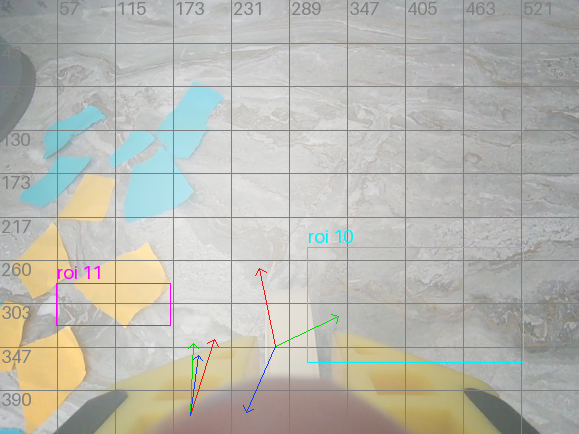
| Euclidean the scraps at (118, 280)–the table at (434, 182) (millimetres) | 277 |
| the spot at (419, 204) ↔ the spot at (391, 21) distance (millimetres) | 227 |
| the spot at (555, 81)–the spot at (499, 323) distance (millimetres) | 229 |
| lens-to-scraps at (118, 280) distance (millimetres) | 297 |
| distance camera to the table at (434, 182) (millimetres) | 289 |
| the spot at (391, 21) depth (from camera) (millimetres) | 382 |
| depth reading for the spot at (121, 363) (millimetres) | 266 |
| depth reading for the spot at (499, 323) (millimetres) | 236 |
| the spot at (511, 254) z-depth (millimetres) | 254 |
